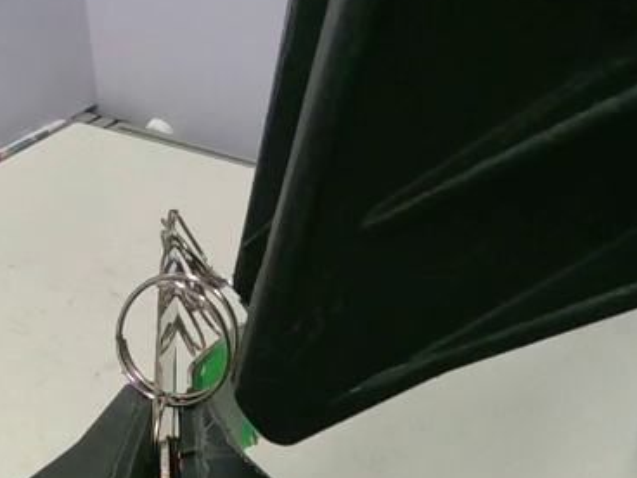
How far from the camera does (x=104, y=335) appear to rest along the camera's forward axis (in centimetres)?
56.9

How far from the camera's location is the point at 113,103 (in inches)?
38.74

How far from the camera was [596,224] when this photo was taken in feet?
0.331

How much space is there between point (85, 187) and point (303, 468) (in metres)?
0.432

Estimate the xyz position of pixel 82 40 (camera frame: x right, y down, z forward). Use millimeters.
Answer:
(-300, -251, 941)

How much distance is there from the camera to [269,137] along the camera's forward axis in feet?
0.475

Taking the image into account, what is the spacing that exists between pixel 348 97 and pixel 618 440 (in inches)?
19.00

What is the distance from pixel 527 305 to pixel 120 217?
0.657 meters

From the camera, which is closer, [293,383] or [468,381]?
[293,383]

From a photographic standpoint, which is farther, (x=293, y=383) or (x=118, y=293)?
(x=118, y=293)

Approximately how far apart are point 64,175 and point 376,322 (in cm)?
74.9

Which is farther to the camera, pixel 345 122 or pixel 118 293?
pixel 118 293

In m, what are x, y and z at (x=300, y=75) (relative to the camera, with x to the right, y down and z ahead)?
(-0.004, -0.029, 0.138)

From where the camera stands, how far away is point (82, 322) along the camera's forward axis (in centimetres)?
57.9

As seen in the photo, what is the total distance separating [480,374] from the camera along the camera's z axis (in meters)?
0.558

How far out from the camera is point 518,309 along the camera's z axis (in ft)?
0.343

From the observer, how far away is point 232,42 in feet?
2.817

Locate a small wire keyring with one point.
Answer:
(179, 338)
